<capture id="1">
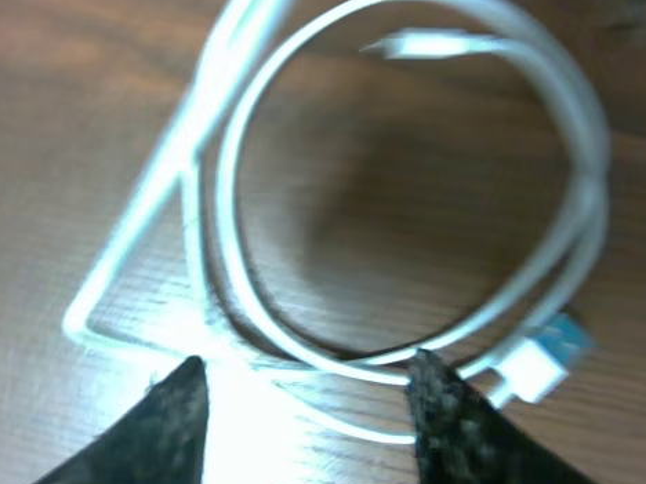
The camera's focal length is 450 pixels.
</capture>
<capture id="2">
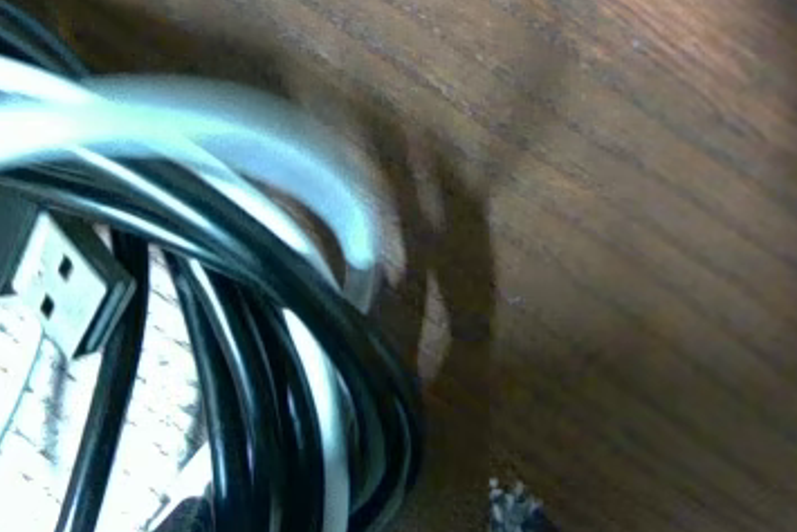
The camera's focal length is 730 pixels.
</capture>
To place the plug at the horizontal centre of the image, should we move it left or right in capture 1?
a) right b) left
b)
